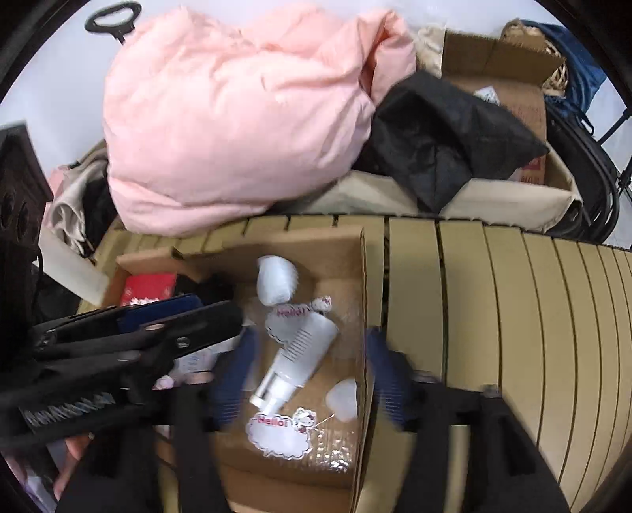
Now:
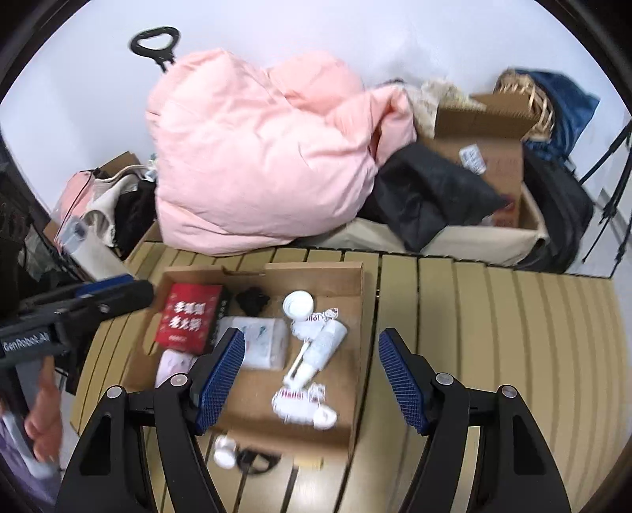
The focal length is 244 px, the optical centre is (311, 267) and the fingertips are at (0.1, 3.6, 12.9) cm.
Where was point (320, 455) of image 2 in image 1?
out of view
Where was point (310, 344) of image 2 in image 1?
[285, 351]
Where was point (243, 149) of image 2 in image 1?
[190, 93]
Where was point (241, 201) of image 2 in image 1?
[190, 159]
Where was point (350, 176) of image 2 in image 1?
[338, 110]
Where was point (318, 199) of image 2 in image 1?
[293, 143]
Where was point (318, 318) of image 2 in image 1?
[303, 312]
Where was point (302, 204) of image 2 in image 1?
[270, 151]
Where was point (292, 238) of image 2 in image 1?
[266, 203]
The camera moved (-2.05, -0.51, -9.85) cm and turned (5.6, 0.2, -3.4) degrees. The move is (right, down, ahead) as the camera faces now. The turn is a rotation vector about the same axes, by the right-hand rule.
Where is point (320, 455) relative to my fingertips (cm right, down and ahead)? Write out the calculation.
Match in image 1: out of view, so can't triangulate
Depth by eye ≈ 17.9 cm
Right of the camera ≈ 0.8 cm
Down from the camera ≈ 17.8 cm
From the fingertips = (right, down, depth) - fingertips = (0.8, 17.8, 17.9) - (0.1, 3.6, 12.9) = (0.7, 14.2, 5.0) cm
Between the fingers? no
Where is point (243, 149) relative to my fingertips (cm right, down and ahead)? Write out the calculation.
Match in image 1: (190, 93)
Lens distortion: too large to triangulate
Depth by eye ≈ 28.9 cm
Right of the camera ≈ -9.2 cm
Down from the camera ≈ -15.8 cm
From the fingertips = (right, down, depth) - fingertips = (-9.2, -15.8, 28.9) - (0.1, 3.6, 12.9) = (-9.3, -19.4, 16.0) cm
Between the fingers? no
